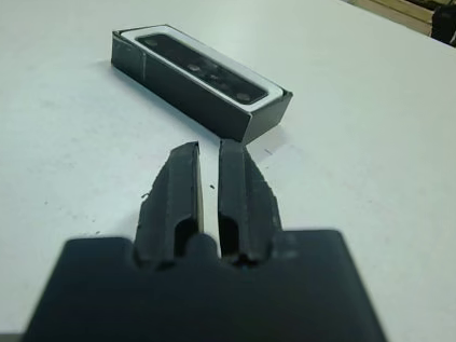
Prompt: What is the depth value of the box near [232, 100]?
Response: Approximately 16.5 centimeters

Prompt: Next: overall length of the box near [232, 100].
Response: Approximately 11.1 centimeters

